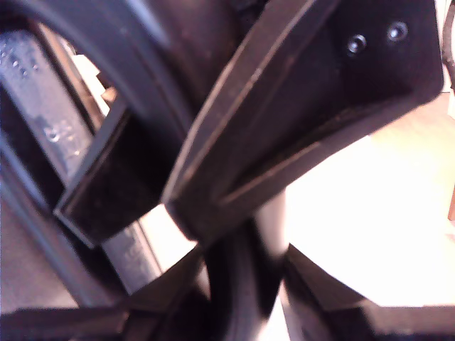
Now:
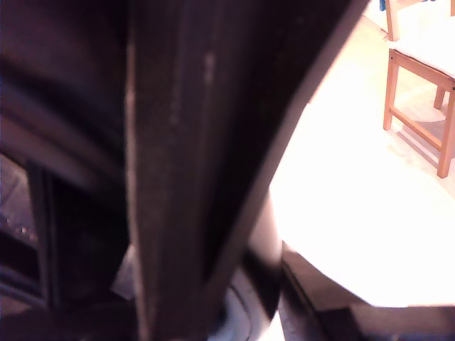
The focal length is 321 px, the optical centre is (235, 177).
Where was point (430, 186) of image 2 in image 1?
out of view
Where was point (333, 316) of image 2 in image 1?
on the gripper
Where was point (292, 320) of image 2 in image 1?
on the gripper
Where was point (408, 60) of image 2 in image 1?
out of view
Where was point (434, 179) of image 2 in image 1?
out of view
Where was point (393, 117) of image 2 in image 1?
out of view
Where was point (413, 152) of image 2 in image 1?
out of view
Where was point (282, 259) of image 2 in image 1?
on the gripper
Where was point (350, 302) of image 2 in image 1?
on the gripper
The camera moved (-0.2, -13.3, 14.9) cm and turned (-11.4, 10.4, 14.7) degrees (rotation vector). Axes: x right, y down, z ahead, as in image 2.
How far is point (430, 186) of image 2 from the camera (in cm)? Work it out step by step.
Match in image 1: out of view, so can't triangulate
Depth by eye ≈ 147.2 cm
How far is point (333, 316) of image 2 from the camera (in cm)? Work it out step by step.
Match in image 1: it moves with the camera, so can't triangulate
Depth by eye ≈ 6.6 cm
